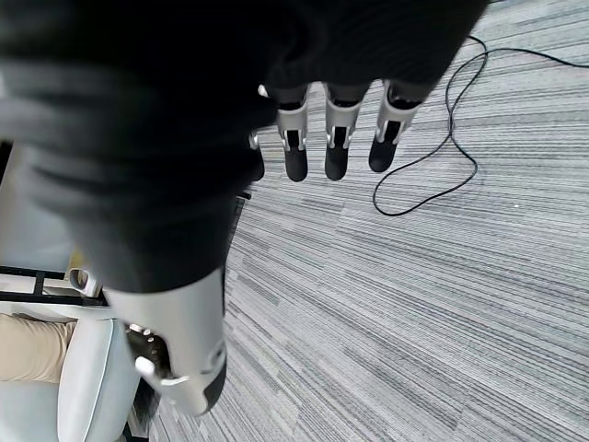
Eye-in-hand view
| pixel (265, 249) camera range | 112.4 centimeters. |
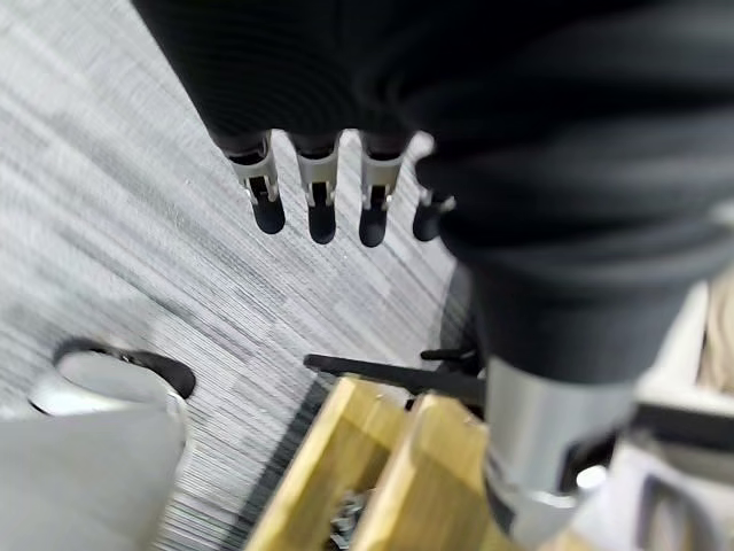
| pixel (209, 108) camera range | 8.0 centimeters. |
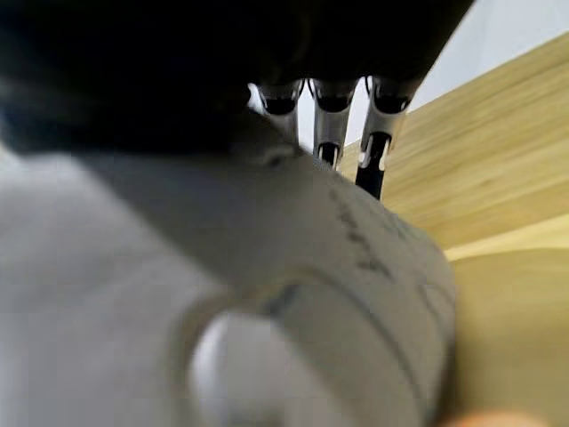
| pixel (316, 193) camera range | 7.4 centimeters. |
